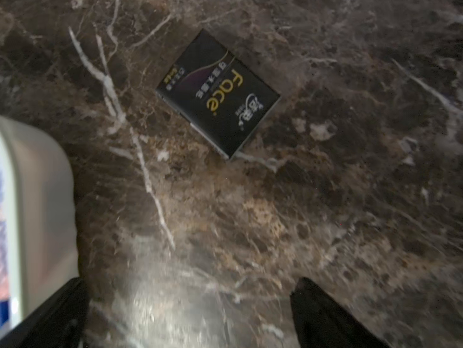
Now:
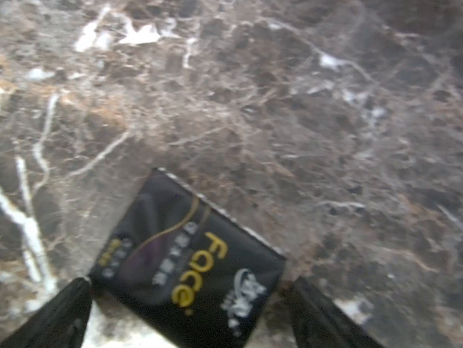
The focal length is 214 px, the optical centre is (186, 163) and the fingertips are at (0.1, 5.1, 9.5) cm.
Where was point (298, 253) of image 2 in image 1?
[287, 94]
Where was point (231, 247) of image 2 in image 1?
[246, 79]
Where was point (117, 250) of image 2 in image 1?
[175, 74]
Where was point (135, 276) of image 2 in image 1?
[185, 91]
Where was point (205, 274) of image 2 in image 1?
[227, 94]
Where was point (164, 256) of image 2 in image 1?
[204, 81]
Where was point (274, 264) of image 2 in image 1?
[271, 94]
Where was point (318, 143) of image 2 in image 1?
[306, 17]
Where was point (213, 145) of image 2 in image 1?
[230, 21]
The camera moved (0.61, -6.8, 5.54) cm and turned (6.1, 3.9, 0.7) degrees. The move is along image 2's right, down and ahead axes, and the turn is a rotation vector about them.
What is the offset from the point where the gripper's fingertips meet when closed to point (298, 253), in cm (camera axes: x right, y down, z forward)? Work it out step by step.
Same point in image 1: (287, 94)
Lens distortion: small, but non-square pixels can throw off triangulation
Depth by eye ≈ 10.0 cm
Right of the camera ≈ 5.2 cm
Down from the camera ≈ 3.9 cm
From the fingertips = (right, down, depth) - fingertips = (5.2, 3.9, 10.0) - (0.1, 5.1, 9.5) = (5.1, -1.2, 0.5) cm
Between the fingers? no
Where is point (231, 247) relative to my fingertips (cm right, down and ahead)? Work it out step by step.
Same point in image 1: (246, 79)
Lens distortion: small, but non-square pixels can throw off triangulation
Depth by eye ≈ 8.3 cm
Right of the camera ≈ 1.8 cm
Down from the camera ≈ 3.0 cm
From the fingertips = (right, down, depth) - fingertips = (1.8, 3.0, 8.3) - (0.1, 5.1, 9.5) = (1.7, -2.1, -1.2) cm
Between the fingers? no
